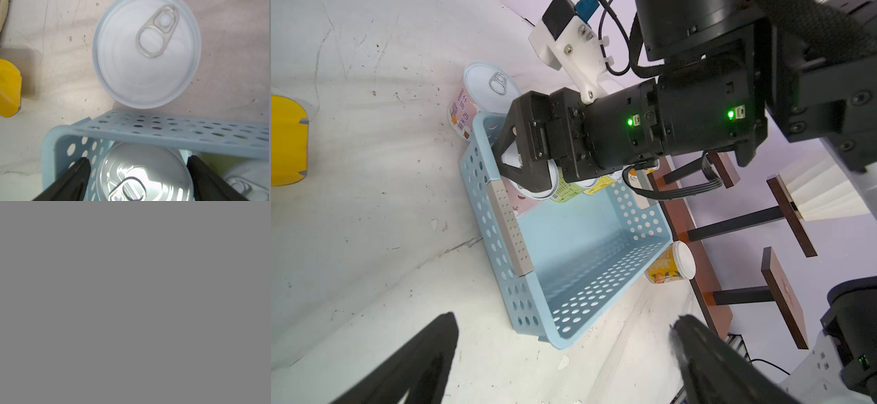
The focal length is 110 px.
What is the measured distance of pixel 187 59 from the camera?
0.246ft

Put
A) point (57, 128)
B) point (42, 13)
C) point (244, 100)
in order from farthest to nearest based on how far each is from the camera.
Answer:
point (42, 13) → point (244, 100) → point (57, 128)

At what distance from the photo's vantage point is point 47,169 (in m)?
0.076

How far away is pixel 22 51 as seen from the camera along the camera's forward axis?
164mm

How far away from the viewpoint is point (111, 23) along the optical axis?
80 mm

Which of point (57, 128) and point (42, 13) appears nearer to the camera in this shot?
point (57, 128)

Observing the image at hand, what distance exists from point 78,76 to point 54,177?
0.113 metres

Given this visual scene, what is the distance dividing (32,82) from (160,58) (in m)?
0.190

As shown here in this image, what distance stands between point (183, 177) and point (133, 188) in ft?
0.135

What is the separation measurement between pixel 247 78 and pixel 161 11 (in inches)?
4.80

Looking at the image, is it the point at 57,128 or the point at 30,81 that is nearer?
the point at 57,128

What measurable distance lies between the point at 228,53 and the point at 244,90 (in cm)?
4.4

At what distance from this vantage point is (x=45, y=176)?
3.05 inches

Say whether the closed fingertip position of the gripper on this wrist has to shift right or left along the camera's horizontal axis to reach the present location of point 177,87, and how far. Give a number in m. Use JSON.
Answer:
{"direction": "right", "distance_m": 0.027}

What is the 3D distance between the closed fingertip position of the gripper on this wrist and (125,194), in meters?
0.026

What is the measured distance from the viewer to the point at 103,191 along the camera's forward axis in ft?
0.318

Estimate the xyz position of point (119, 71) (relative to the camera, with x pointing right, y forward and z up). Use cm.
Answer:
(-1.1, 8.4, 2.0)

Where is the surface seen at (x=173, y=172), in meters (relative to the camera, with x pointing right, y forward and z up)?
(0.029, 0.085, -0.050)

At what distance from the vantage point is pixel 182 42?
7.4 cm

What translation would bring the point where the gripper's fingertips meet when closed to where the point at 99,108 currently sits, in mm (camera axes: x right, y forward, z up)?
(-51, 60, 39)

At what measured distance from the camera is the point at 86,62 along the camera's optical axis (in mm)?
150

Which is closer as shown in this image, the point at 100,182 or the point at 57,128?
the point at 57,128

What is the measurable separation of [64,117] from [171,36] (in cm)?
17.0

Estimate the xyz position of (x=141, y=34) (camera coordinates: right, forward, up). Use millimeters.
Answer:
(5, 78, 43)

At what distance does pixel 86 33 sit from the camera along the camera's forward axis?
0.144 m

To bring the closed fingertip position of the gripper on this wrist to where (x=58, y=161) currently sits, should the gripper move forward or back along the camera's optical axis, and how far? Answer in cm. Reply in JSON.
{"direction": "back", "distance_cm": 1.8}

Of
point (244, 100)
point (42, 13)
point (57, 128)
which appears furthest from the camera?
point (42, 13)
